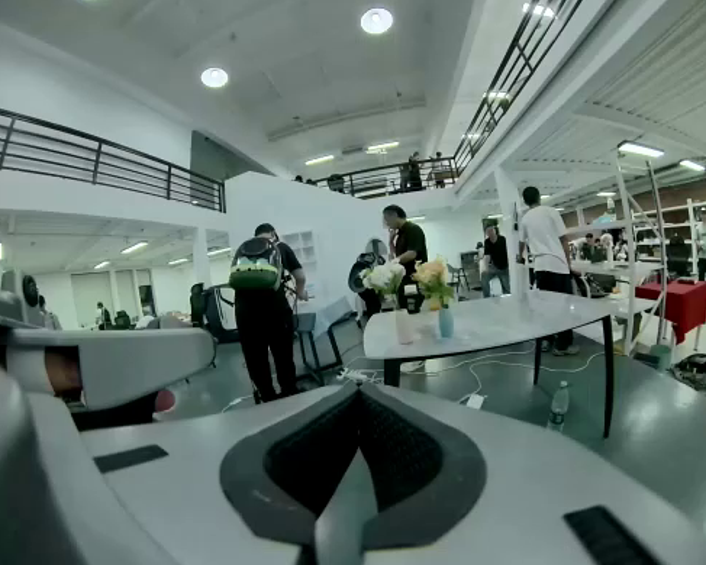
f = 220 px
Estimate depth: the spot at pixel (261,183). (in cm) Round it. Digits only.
445

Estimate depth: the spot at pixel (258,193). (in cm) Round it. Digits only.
444

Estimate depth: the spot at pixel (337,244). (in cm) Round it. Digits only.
436

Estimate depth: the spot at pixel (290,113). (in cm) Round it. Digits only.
517

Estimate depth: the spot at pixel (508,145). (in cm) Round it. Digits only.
246

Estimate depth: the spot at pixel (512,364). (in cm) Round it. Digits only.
165

